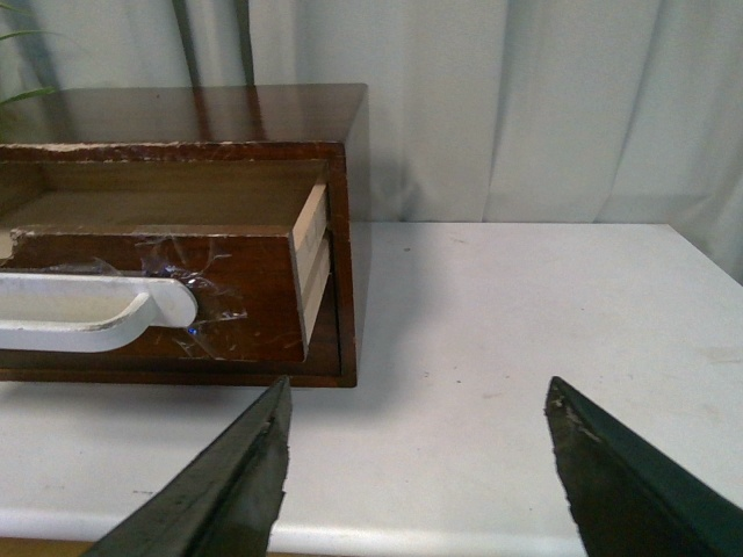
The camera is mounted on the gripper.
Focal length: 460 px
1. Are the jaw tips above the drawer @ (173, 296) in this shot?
no
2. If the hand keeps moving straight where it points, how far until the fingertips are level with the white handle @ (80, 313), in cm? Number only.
12.5
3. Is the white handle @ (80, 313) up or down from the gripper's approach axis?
down
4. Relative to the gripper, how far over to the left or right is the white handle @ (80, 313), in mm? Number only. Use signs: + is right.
-162
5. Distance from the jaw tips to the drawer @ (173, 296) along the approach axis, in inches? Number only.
4.8
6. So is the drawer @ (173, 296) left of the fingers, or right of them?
left
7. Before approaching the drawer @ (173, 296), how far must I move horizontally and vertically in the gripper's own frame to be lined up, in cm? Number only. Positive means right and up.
[-10.9, -5.3]
